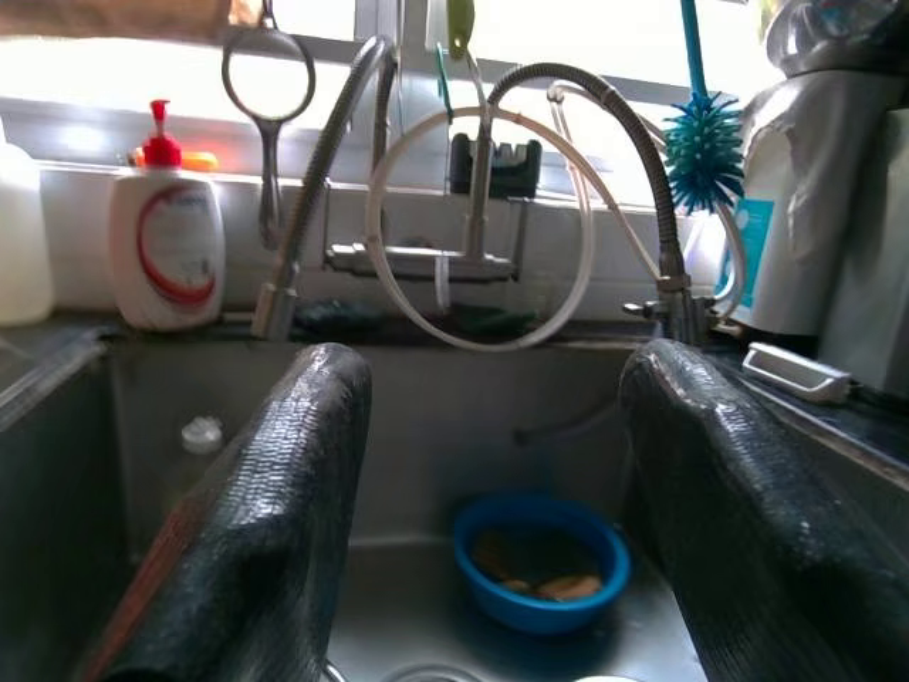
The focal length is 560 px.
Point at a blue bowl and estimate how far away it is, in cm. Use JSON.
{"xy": [529, 614], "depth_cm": 45.8}
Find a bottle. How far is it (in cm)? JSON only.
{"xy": [165, 237], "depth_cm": 46.0}
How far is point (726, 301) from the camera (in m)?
0.457
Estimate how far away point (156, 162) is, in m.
0.459
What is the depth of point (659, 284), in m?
0.415
